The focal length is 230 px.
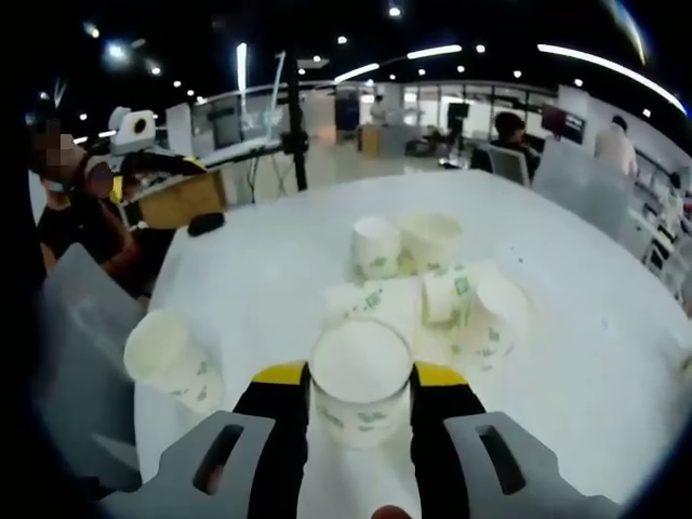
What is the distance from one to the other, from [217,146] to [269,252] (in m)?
6.31

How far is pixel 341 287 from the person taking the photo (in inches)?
8.45

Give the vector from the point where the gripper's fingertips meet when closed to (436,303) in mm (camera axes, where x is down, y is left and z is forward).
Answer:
(-19, -60, 71)

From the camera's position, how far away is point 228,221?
18.73 inches

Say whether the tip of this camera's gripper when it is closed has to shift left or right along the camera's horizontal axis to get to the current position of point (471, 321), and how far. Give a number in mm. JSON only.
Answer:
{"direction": "right", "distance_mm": 78}

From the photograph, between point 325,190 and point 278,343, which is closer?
point 278,343

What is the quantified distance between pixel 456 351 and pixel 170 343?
0.23 meters

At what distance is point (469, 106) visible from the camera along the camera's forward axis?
10.576 ft

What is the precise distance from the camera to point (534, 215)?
50.3 cm

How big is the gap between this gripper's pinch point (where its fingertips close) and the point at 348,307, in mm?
72

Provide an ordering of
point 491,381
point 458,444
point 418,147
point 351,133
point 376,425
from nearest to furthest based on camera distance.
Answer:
1. point 458,444
2. point 376,425
3. point 491,381
4. point 418,147
5. point 351,133

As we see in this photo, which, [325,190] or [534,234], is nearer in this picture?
[534,234]

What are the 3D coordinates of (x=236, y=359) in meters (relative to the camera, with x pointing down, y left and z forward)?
(0.098, 0.124, 0.196)

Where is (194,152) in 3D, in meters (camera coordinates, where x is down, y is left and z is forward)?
(-2.964, 4.404, 4.476)

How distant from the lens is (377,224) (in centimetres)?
25.1

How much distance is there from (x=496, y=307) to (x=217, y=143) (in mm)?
6625

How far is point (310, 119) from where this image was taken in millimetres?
5082

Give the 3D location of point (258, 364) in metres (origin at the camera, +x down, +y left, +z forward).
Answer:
(0.100, 0.097, 0.194)

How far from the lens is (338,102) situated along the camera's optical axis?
4822 millimetres

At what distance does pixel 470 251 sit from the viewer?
35.1 centimetres

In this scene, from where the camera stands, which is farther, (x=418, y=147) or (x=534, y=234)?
(x=418, y=147)

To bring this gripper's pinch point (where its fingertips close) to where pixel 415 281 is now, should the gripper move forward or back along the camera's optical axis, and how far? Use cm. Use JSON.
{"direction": "forward", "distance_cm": 6.9}

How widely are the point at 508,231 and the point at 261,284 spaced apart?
480 mm

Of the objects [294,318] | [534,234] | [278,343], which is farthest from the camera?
[534,234]

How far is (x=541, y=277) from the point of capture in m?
0.29

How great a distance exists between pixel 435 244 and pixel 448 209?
31.7 centimetres

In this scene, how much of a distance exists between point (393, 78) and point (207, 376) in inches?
262.16
